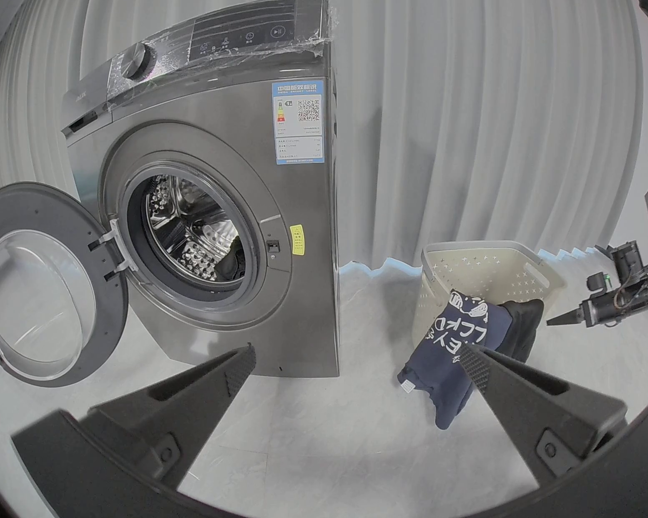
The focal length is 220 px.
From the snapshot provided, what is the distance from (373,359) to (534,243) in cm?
114.3

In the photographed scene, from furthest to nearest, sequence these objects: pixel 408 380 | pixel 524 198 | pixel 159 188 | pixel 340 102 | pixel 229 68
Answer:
pixel 524 198
pixel 340 102
pixel 159 188
pixel 408 380
pixel 229 68

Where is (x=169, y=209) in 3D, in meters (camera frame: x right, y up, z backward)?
(-0.531, 0.155, -0.653)

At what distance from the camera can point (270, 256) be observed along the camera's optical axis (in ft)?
1.236

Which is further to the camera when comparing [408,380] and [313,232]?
[408,380]

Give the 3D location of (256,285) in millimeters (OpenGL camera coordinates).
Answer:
(-131, -53, -417)

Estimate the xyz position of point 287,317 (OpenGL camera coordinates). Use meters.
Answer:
(-0.079, -0.123, -0.452)

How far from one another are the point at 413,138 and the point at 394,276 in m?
0.630

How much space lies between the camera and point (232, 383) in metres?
0.087

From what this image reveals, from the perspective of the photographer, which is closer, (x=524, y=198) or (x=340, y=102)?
(x=340, y=102)

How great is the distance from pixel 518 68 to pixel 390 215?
2.886 ft

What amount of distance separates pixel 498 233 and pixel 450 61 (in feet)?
2.783

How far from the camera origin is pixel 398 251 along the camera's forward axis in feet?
3.430

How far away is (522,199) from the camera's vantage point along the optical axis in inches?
30.36

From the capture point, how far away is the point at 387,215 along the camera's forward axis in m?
0.913

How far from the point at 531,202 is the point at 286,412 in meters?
1.343

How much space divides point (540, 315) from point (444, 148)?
0.669 metres

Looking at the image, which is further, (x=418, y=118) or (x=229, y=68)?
(x=418, y=118)

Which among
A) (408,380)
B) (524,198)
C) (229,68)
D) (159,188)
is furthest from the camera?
(524,198)

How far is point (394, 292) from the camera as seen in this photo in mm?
912

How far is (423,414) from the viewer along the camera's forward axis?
48.3 centimetres

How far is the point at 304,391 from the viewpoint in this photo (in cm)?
58.9

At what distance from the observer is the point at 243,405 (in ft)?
1.821
